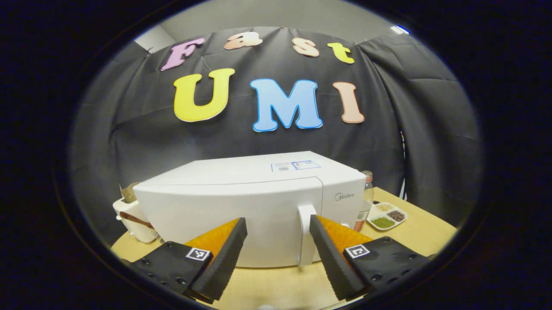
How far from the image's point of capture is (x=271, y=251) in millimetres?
173

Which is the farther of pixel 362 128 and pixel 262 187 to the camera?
pixel 362 128

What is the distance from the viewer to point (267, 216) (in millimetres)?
163

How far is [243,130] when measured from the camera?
0.617 m

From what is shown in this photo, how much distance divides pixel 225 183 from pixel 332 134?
2.164ft

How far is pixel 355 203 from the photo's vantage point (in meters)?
0.175

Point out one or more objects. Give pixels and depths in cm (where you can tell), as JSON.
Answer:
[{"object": "table", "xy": [276, 284]}, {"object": "food tray", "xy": [387, 215]}, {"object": "microwave", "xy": [254, 206], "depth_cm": 15.9}]

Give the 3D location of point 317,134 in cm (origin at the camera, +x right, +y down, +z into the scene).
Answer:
(21.7, -13.3, 68.6)

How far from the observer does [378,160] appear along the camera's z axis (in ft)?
2.244

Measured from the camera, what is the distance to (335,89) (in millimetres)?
675

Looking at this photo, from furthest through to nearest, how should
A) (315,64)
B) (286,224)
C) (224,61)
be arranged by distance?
(315,64) > (224,61) > (286,224)

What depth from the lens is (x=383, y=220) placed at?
318mm

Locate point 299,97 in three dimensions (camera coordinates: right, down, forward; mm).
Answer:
(125, -352, 649)

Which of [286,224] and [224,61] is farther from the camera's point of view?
[224,61]

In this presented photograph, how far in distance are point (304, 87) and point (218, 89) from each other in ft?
1.475

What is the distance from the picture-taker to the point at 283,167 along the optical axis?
25.3 cm

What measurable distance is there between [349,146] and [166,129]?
0.969 meters

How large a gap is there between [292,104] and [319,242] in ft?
2.212
